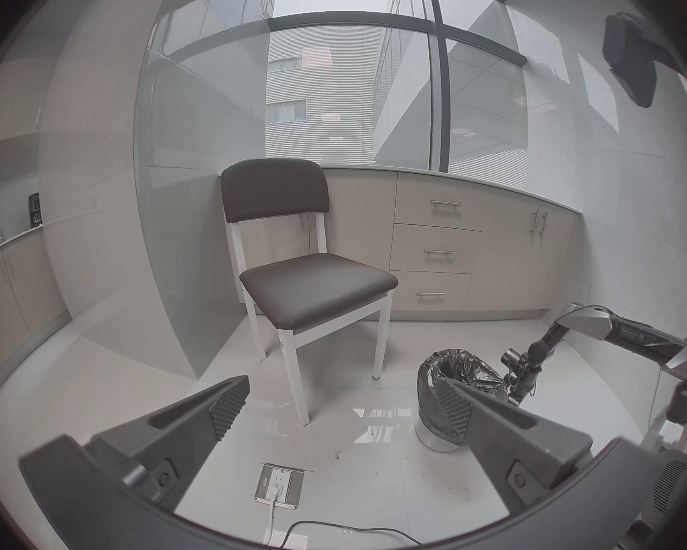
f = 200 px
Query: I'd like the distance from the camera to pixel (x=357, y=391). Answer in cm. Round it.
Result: 69
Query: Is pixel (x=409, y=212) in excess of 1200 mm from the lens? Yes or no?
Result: no
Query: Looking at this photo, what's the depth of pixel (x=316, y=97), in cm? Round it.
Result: 113
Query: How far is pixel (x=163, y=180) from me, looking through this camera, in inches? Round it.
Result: 18
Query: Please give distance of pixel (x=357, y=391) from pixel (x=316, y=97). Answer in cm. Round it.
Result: 176
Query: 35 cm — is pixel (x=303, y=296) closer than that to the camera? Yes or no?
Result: no
